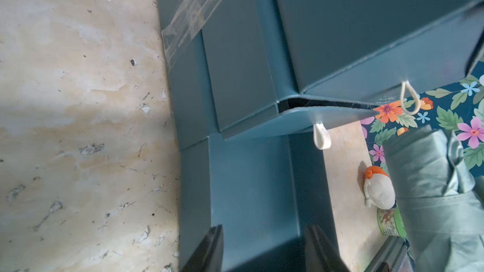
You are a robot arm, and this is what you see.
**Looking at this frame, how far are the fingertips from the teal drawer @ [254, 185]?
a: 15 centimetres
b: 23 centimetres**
a: 15 centimetres

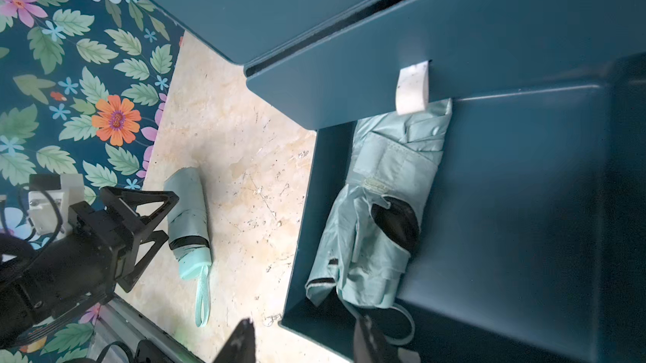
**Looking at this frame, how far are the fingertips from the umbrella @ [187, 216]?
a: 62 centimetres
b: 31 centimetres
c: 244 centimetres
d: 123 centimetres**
b: 31 centimetres

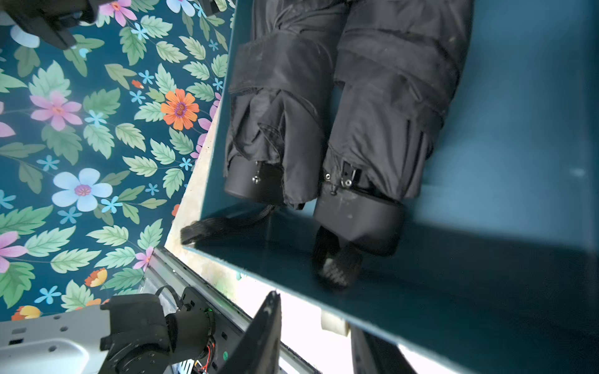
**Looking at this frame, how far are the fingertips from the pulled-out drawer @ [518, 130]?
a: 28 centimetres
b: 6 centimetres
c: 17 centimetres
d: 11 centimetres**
d: 11 centimetres

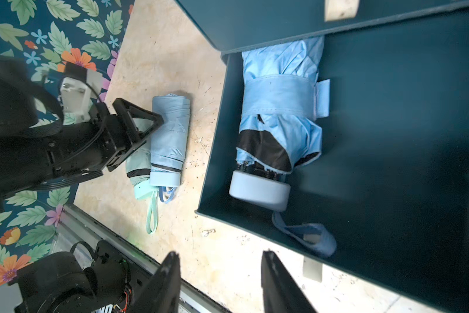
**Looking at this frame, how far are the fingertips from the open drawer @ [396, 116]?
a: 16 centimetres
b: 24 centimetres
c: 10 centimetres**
a: 16 centimetres

